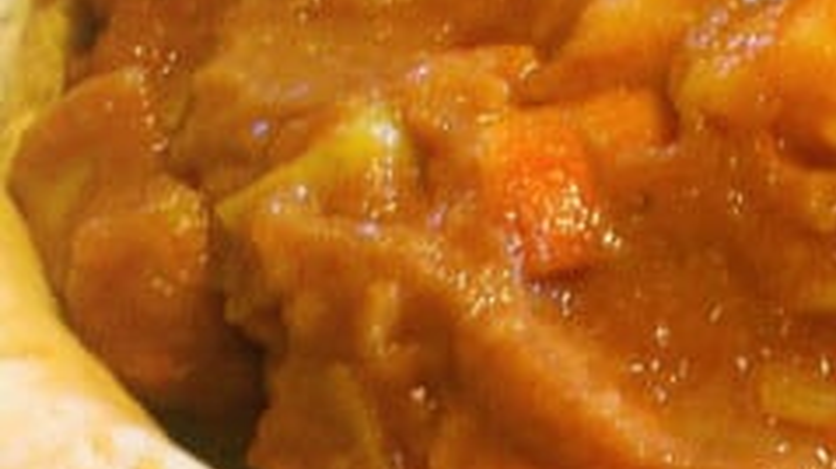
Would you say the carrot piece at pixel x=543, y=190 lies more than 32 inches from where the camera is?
No.

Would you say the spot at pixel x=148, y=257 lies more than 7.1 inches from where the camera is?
Yes.

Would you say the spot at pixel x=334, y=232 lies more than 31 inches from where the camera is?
No.

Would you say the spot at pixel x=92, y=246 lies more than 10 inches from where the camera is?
Yes.

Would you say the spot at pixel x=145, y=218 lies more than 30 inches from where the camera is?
No.

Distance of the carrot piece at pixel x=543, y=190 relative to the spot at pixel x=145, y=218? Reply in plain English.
That's roughly 1.9 inches.

